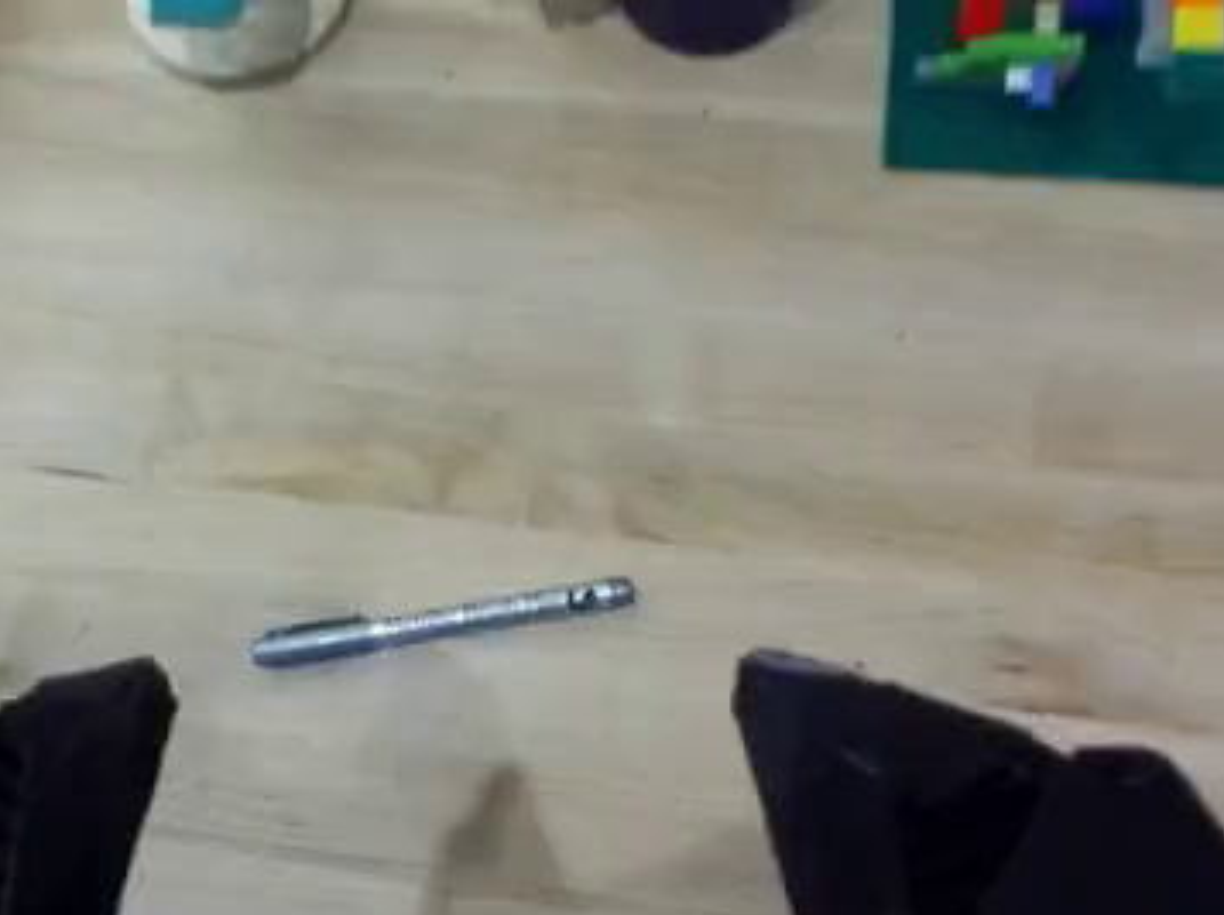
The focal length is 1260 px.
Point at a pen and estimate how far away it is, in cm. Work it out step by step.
Location: (447, 625)
Edge pixels: (250, 653), (632, 585)
Size in the image = sqrt((632 - 250)^2 + (653 - 585)^2) = 388 px
Actual size ≈ 14.2 cm
Distance = focal length * actual size / size in the image = 1260 * 14.2 / 388 = 46.1 cm
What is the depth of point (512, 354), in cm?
49.1
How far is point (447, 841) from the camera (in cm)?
44.9
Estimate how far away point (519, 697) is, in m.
0.46
